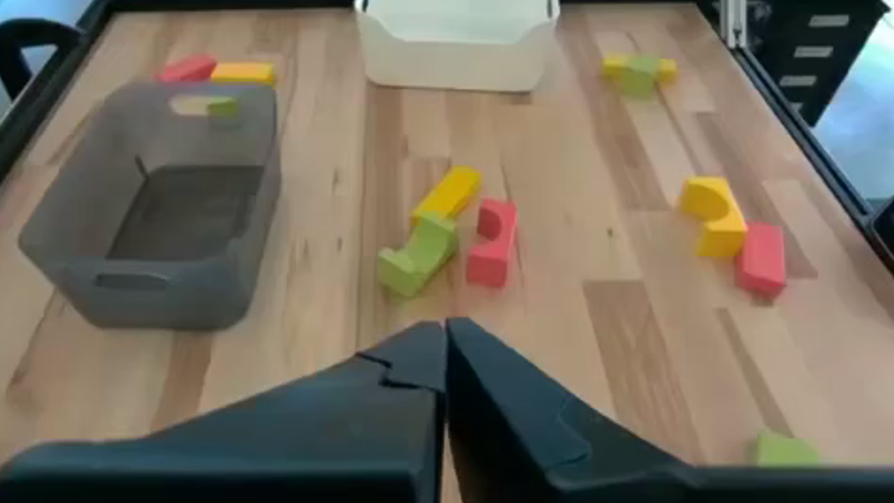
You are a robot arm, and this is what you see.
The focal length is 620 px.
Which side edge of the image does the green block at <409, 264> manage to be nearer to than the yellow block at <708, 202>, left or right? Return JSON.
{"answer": "left"}

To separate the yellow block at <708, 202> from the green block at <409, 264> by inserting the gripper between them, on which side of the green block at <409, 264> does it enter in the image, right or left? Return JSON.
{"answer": "right"}

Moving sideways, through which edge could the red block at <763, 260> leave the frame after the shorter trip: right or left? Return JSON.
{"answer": "right"}

